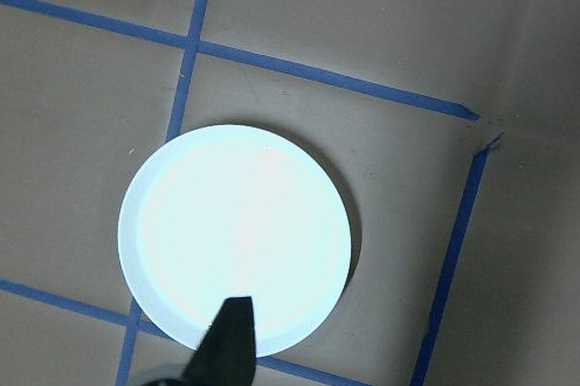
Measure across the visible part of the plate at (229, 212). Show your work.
Physical span ≈ 18.4 cm
Edges: (118, 224), (350, 252)
Span in the image = √((350 − 118)² + (252 − 224)²) = 234 px
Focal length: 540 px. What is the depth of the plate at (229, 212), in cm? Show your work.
Distance from the camera = focal length × physical span ÷ span in the image = 540 × 18.4 ÷ 234 = 42.5 cm
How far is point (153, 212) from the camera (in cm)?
43.1
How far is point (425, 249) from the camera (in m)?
0.42
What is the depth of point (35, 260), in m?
0.45
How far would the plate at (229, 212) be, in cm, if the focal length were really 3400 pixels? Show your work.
Distance from the camera = focal length × physical span ÷ span in the image = 3400 × 18.4 ÷ 234 = 267.4 cm
